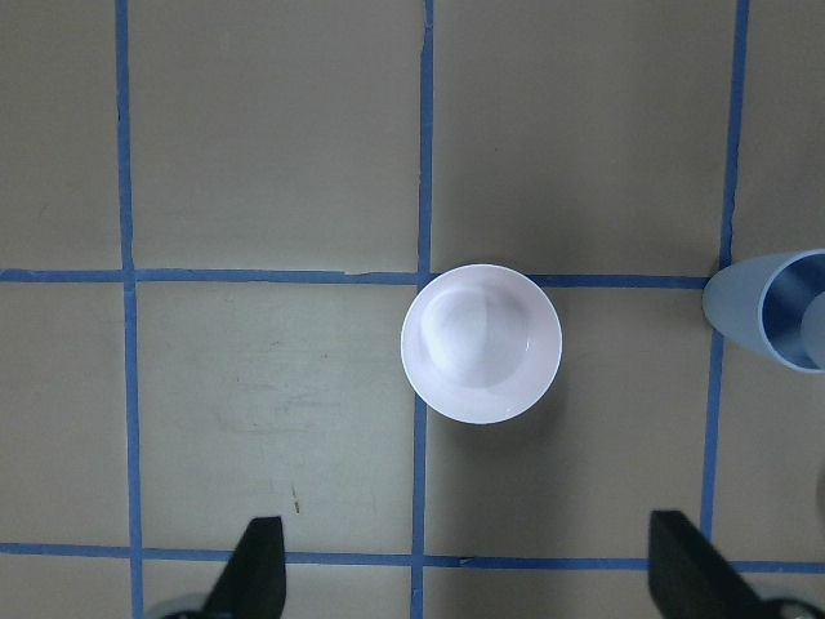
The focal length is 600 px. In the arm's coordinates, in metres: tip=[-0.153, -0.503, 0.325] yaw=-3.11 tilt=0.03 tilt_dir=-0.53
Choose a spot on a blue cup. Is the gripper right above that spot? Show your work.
Blue cup: at (757, 299)
Spot straight below the gripper: (441, 345)
Error right in the picture ≈ 0.202 m
Error up in the picture ≈ 0.043 m
Picture right, in the arm's axes = (cos(yaw), sin(yaw)) = (cos(-3.11), sin(-3.11)) = (-1.000, -0.032)
Picture up, in the arm's axes = (-sin(yaw), cos(yaw)) = (0.032, -1.000)
Move = error right · picture right + error up · picture up = 0.202 · (-1.000, -0.032) + 0.043 · (0.032, -1.000) = (-0.201, -0.049) m
Goal = tip + move = (-0.153, -0.503) + (-0.201, -0.049) = (-0.354, -0.552) m
Distance to move = √((-0.201)² + (-0.049)²) = 0.207 m
Lined up (within 0.02 m)? 0.207 ≥ 0.02, so no
